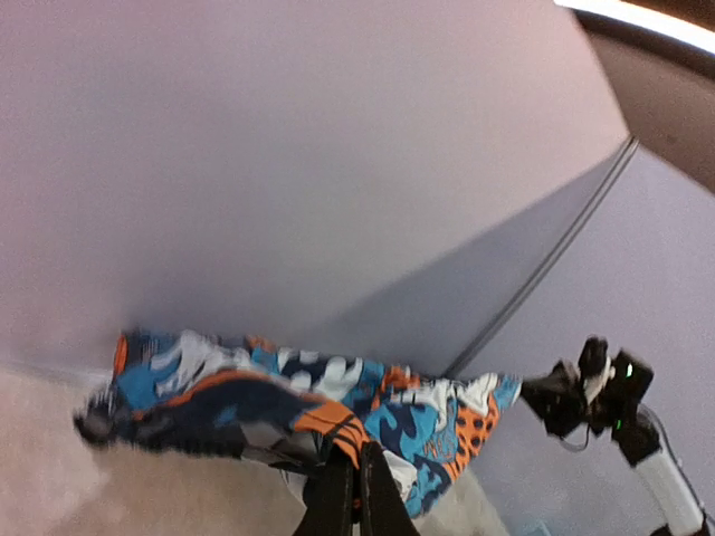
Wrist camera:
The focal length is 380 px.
(1) distance from camera to the spot at pixel <123, 465>? Give it in millimetres. Just the number.
Solution: 437
(2) the depth at the spot at pixel <92, 237>? Give it in millimetres. Just the number.
Solution: 438
(3) I wonder if the spot at pixel <87, 133> is further away from the camera than the spot at pixel <480, 347>. Yes or no?
Solution: No
(4) Determine the additional camera distance of the spot at pixel <518, 113> over the spot at pixel <150, 467>. Give it in millimetres. Just the number.
Solution: 127
(5) Guess how far the spot at pixel <50, 181> is from the lens. Give it in millimetres. Just the number.
Solution: 365
